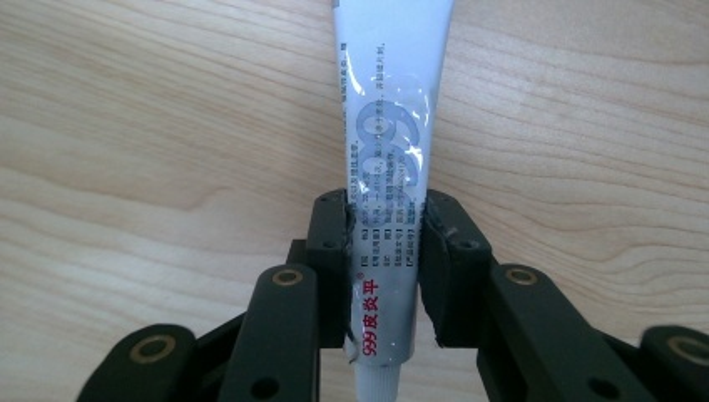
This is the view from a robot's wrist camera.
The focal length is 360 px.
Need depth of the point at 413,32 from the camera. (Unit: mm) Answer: 81 mm or so.
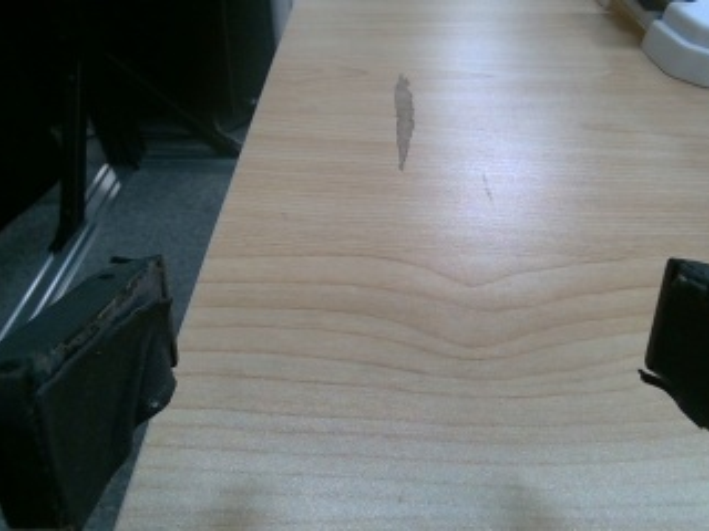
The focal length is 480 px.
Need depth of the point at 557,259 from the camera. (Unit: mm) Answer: 204 mm or so.
